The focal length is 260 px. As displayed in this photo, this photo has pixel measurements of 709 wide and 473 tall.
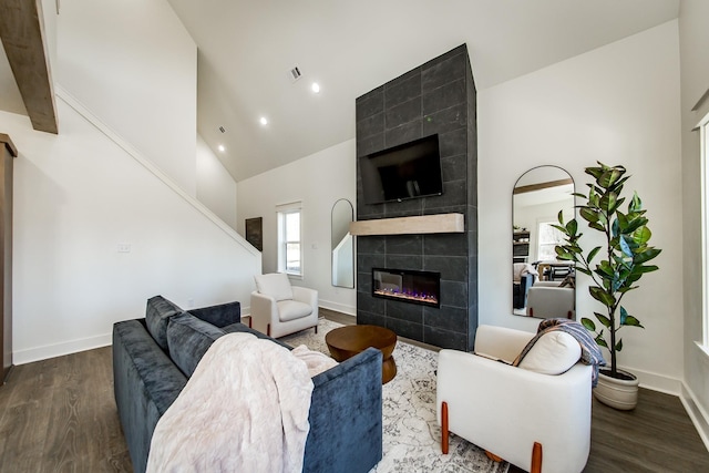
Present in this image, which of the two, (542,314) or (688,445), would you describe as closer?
(688,445)

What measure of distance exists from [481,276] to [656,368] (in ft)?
5.11

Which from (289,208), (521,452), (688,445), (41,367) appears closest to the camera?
(521,452)

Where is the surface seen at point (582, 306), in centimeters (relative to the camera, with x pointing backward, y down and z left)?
(-262, 69, -226)

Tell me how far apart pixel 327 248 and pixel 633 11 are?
182 inches

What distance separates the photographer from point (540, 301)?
2848 mm

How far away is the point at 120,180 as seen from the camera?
3451 millimetres

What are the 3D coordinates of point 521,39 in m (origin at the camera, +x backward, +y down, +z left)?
(-2.70, -2.01, -1.70)

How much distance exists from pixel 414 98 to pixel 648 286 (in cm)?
303

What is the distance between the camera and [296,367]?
3.47 ft

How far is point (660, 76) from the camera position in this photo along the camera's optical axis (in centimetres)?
228

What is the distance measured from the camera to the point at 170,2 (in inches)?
174

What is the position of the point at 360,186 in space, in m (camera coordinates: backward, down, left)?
(-3.99, -0.75, -0.09)

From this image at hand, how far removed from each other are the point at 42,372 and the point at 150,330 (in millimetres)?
1906

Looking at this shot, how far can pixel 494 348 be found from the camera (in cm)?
208

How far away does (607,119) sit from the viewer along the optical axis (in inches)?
98.3

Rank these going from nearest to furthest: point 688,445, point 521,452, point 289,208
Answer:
point 521,452 < point 688,445 < point 289,208

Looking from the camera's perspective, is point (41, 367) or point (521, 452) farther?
point (41, 367)

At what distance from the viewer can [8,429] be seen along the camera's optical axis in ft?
5.94

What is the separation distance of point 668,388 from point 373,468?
2620 mm

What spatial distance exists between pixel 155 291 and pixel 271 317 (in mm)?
1908

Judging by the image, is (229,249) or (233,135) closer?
(229,249)

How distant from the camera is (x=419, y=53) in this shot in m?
3.19
